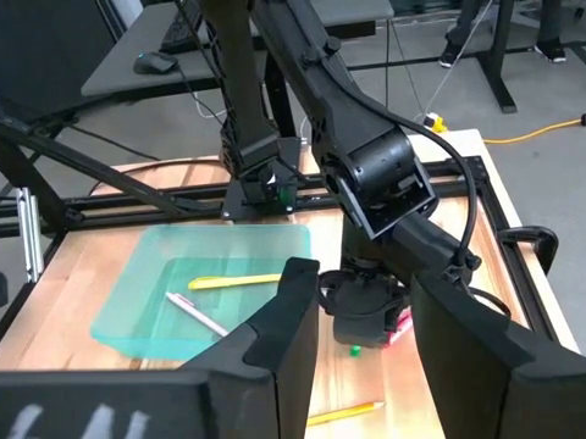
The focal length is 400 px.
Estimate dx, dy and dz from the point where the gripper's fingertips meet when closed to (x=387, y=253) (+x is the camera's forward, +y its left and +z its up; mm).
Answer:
(266, -70, -14)

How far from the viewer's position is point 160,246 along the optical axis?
2.098 feet

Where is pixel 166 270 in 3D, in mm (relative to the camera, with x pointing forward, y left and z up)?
(640, 195, -79)

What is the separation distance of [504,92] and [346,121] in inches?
100.46

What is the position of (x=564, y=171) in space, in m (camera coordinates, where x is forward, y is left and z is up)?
(1.870, -1.377, 0.245)

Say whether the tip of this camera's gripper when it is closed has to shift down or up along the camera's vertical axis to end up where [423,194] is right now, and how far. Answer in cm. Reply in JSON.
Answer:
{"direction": "up", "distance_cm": 4.2}

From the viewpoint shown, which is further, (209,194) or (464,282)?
(209,194)

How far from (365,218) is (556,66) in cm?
306.8

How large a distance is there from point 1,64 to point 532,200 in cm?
326.3

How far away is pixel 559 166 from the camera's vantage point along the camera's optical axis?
189.6cm

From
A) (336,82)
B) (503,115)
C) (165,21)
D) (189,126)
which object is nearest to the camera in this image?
(336,82)

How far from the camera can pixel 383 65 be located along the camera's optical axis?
294.6cm

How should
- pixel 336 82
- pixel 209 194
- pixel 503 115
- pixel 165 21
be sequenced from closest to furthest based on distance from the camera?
pixel 336 82, pixel 209 194, pixel 165 21, pixel 503 115

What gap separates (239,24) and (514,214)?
473 mm

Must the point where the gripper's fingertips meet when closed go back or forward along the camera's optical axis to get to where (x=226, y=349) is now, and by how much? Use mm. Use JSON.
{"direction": "back", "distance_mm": 44}

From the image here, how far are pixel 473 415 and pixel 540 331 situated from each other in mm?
483

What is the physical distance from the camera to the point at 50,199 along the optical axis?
708mm

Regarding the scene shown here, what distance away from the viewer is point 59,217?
73.4 centimetres

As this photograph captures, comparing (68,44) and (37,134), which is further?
(68,44)

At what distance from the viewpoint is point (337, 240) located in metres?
0.623

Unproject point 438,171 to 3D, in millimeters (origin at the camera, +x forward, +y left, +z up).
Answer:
(677, -258, 85)

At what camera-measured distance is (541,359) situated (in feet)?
0.189

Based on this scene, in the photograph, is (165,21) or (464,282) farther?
(165,21)

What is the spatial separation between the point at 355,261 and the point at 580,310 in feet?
4.581

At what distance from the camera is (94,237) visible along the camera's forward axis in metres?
0.736

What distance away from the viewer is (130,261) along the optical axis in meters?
0.585

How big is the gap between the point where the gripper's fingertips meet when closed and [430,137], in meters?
0.289
